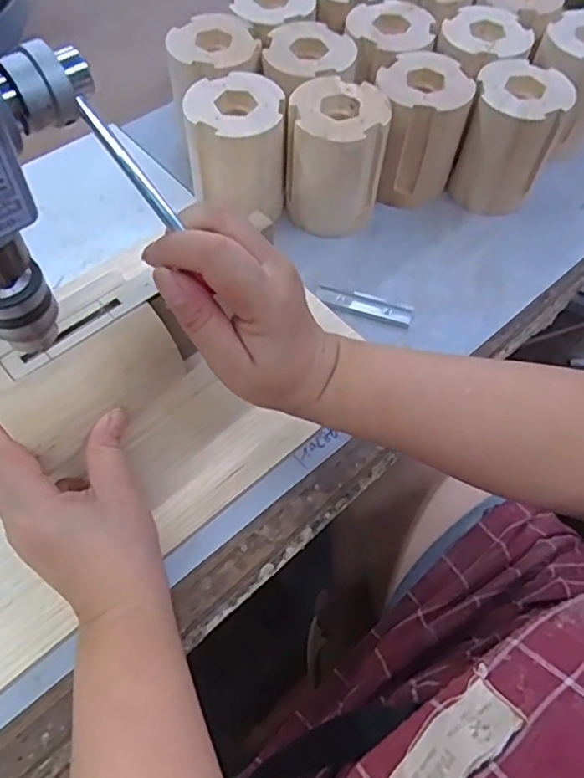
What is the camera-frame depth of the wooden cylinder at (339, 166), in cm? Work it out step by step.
Edge pixels: (339, 76), (309, 233)
Actual span across the line of sight ≈ 13.4 cm
Span in pixels = √((339 - 309)² + (233 - 76)²) = 160 px
Focal length ≈ 600 px
Depth = focal length × actual span / span in pixels = 600 × 13.4 / 160 = 50.2 cm
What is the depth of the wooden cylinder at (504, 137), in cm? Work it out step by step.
Edge pixels: (527, 60), (478, 214)
Actual span across the line of sight ≈ 14.1 cm
Span in pixels = √((527 - 478)² + (214 - 60)²) = 162 px
Depth = focal length × actual span / span in pixels = 600 × 14.1 / 162 = 52.2 cm
